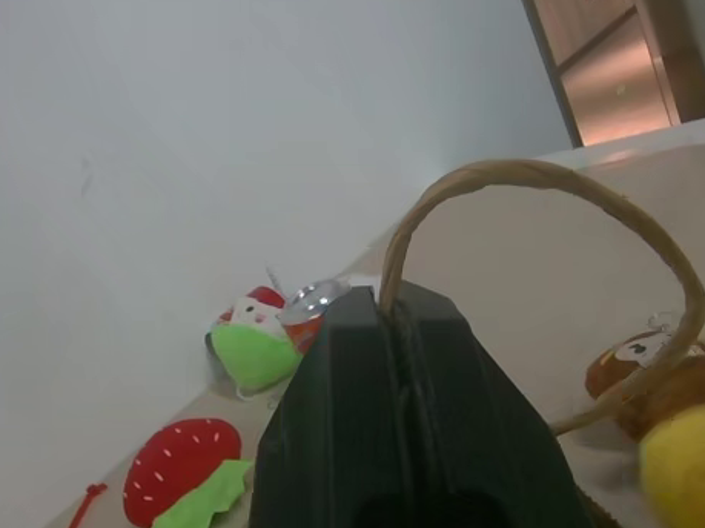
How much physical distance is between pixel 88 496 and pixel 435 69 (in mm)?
766

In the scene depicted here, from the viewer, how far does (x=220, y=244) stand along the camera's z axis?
26.76 inches

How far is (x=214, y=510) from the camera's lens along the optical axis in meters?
0.413

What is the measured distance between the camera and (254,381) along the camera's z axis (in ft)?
1.837

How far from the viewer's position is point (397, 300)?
0.282 feet

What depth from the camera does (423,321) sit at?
7.7 cm

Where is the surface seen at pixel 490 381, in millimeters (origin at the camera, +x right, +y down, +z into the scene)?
(16, 13, 70)

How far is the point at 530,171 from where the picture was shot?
0.094 m

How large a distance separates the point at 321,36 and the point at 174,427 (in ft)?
1.879

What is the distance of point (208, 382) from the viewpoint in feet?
2.088

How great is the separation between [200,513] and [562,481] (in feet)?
1.312

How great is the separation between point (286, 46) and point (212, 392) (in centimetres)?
45.1

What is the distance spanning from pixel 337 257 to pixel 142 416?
1.049ft

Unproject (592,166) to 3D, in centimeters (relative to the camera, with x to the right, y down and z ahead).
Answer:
(28.8, -11.8, 75.1)

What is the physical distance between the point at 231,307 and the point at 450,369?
0.578 meters

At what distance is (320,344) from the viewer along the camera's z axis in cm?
7.7

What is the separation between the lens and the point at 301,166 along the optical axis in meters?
0.781

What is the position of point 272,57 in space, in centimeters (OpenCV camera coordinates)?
(-10.2, -26.2, 77.7)
